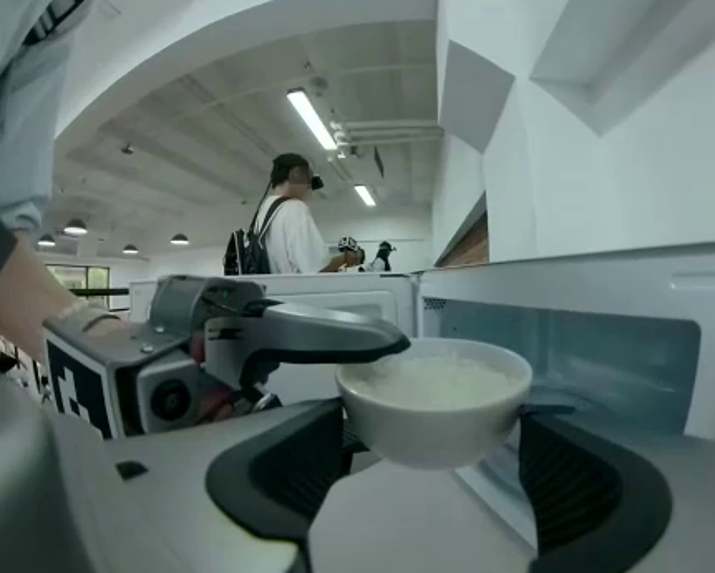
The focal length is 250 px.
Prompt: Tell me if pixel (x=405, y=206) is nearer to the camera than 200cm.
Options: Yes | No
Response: No

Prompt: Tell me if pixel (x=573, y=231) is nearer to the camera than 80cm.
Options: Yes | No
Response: Yes

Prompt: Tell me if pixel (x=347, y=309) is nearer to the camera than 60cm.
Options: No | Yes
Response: Yes

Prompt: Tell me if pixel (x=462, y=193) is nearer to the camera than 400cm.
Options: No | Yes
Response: Yes

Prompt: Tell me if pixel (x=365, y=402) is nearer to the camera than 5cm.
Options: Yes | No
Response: No

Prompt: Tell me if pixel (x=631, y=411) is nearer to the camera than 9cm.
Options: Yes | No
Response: No

